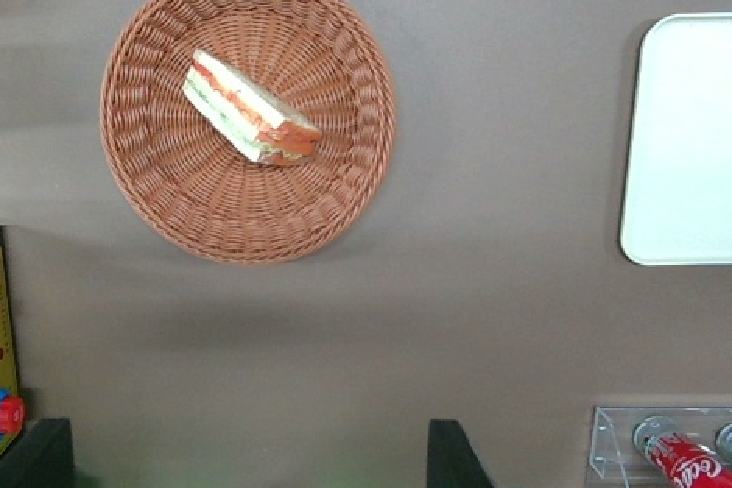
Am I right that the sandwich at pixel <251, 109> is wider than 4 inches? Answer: no
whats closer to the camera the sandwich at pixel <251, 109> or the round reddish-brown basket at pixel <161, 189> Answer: The sandwich is closest.
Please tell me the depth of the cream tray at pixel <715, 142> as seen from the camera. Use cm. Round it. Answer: It's 64 centimetres away.
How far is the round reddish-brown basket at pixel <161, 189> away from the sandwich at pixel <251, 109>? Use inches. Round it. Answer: My estimate is 6 inches.
